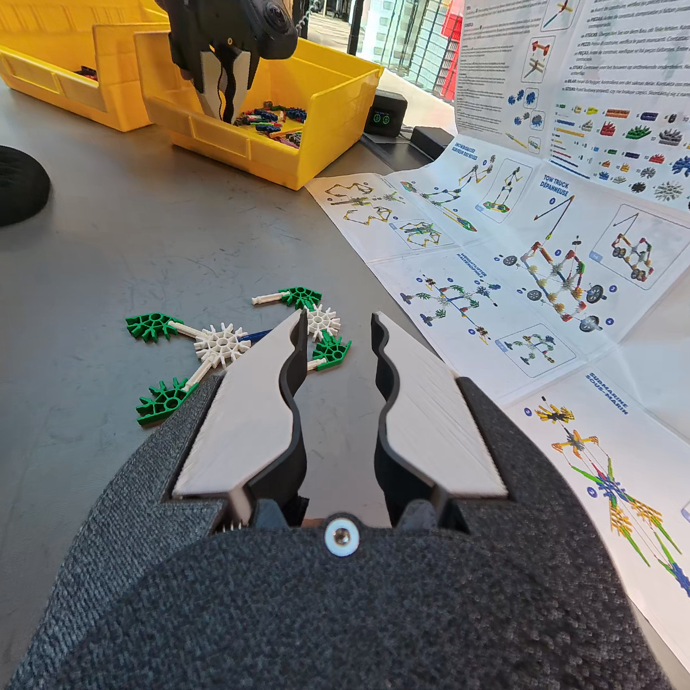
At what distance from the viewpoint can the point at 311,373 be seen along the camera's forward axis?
0.724 feet

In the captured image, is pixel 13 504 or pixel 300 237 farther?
pixel 300 237

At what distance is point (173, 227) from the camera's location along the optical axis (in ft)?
0.960

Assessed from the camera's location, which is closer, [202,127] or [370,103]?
[202,127]

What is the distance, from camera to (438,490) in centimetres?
6.3

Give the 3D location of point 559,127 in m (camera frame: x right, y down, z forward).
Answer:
(0.217, -0.220, 0.306)

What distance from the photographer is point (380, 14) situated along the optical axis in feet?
14.278

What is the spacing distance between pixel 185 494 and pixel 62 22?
730 millimetres

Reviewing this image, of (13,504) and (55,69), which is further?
(55,69)

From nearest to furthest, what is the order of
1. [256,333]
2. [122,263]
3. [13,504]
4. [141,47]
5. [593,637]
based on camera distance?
[593,637] → [13,504] → [256,333] → [122,263] → [141,47]

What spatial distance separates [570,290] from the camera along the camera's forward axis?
0.321 metres

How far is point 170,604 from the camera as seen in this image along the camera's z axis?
0.043 meters

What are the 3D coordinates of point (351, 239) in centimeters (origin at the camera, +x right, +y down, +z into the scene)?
(0.7, -12.0, 34.1)

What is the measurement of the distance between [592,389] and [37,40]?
0.816m

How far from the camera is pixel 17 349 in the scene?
0.187 metres

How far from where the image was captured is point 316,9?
4481 mm

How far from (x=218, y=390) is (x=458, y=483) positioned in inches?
2.71

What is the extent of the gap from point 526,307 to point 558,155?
16.3cm

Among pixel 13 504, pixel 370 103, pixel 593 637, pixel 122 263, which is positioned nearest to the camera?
pixel 593 637

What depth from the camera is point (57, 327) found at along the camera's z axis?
7.95 inches

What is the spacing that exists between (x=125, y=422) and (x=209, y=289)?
0.122 metres

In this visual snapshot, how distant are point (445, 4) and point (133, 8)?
17.521ft

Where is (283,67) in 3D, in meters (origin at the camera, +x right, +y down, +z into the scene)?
(-0.108, -0.478, 0.516)
